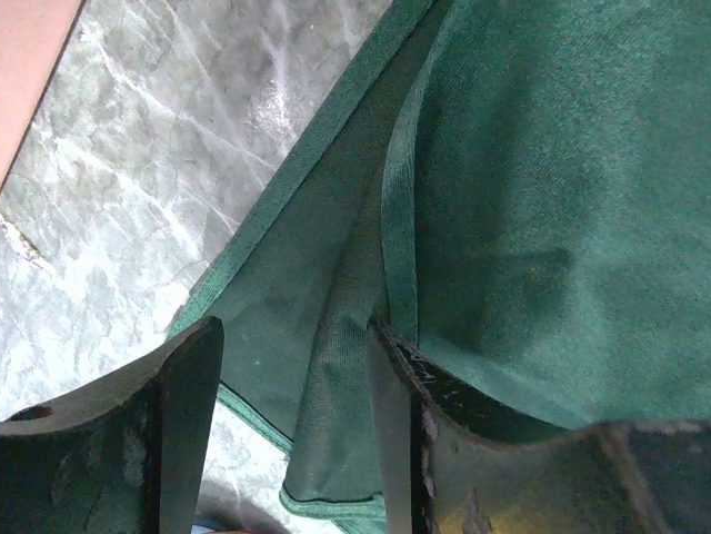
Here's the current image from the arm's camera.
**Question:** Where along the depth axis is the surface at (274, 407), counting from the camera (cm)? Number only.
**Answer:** 18.7

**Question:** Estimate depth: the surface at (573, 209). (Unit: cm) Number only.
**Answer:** 12.3

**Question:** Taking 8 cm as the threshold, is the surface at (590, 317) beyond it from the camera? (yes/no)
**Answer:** yes

